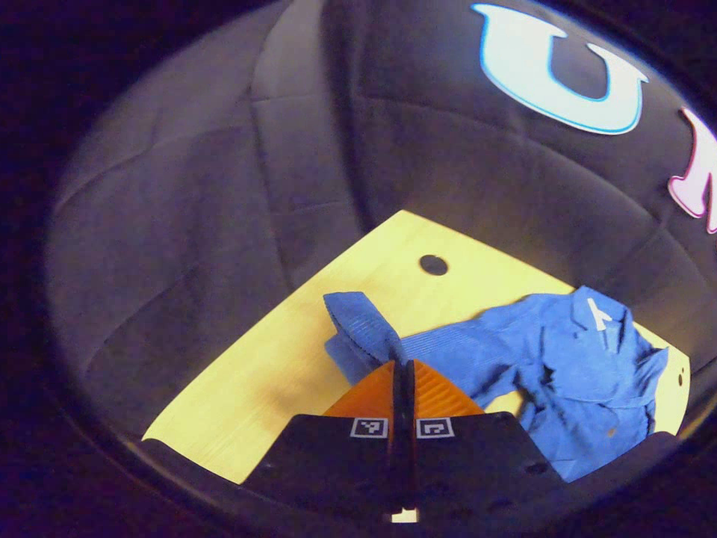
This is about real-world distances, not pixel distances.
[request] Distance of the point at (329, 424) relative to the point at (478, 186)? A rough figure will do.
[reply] Around 16 in.
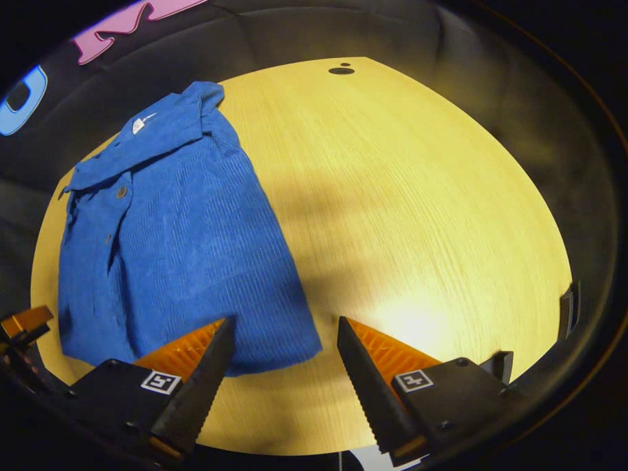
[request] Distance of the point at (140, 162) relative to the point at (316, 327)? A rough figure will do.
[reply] Around 13 in.
